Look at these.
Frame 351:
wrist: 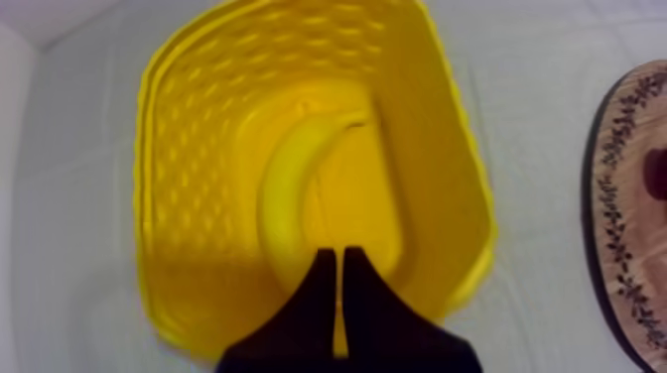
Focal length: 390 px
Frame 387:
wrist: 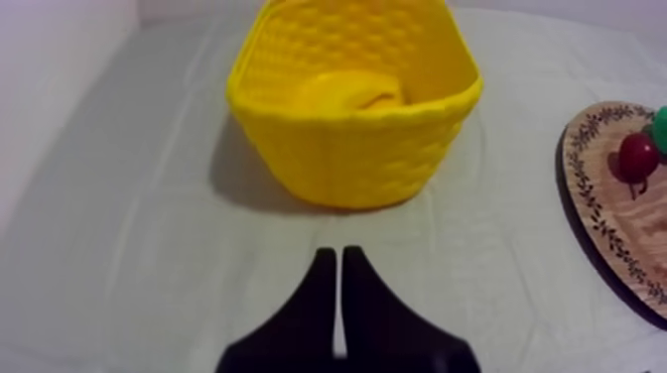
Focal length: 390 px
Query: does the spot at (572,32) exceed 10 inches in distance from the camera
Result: yep
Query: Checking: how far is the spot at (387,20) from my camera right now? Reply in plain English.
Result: About 16.3 inches.
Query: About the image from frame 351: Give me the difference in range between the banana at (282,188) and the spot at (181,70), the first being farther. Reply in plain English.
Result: Around 1.9 inches deeper.
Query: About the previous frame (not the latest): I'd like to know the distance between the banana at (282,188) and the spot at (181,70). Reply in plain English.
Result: Straight line: 4.7 inches.
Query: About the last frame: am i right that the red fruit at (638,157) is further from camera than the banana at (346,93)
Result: nope
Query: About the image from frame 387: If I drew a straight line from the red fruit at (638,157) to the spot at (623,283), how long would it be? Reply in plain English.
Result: ~6.0 inches
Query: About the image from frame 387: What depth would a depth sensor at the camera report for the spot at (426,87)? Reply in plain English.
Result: Roughly 15.9 inches from the viewpoint.
